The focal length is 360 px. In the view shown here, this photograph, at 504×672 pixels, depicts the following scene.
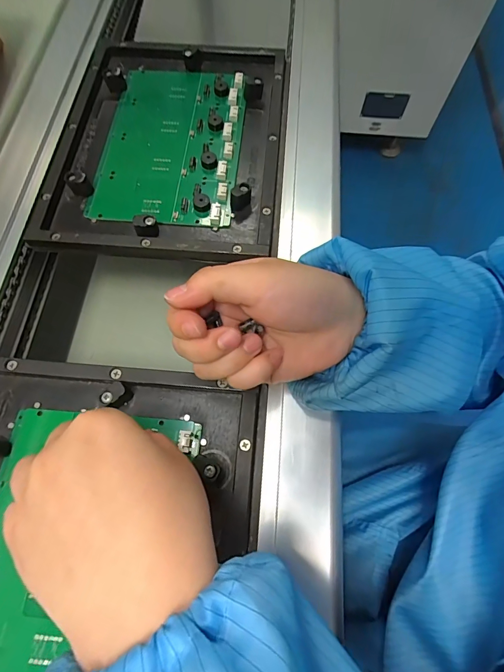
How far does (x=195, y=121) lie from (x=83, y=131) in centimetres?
10.4

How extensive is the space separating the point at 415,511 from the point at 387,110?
1.302 meters

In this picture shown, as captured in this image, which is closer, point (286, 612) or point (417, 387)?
point (286, 612)

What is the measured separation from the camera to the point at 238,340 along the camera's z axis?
18.5 centimetres

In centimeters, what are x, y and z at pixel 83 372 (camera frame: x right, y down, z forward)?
(-11.0, 2.4, 23.8)

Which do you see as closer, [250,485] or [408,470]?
[250,485]

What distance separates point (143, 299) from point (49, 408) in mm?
153

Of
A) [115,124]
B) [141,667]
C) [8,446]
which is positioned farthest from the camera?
[115,124]

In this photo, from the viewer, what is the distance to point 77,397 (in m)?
0.240

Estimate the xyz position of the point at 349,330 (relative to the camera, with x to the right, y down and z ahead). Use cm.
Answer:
(5.4, -0.3, 20.3)

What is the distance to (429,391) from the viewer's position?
20.9 centimetres

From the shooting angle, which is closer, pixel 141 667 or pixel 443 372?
pixel 141 667

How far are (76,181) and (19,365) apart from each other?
0.506 feet

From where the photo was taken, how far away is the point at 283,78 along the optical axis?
1.148 feet

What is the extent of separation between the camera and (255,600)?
4.31 inches

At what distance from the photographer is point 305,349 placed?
0.206 metres

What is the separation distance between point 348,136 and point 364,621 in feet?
4.732

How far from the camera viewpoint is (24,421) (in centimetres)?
23.4

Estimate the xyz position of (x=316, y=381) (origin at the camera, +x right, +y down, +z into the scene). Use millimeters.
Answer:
(39, 27, 218)

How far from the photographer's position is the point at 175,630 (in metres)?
0.102

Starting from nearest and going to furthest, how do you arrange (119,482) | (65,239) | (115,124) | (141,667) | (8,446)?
(141,667), (119,482), (8,446), (65,239), (115,124)

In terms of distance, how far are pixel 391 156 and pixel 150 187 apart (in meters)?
1.490

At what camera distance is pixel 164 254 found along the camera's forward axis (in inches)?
10.93
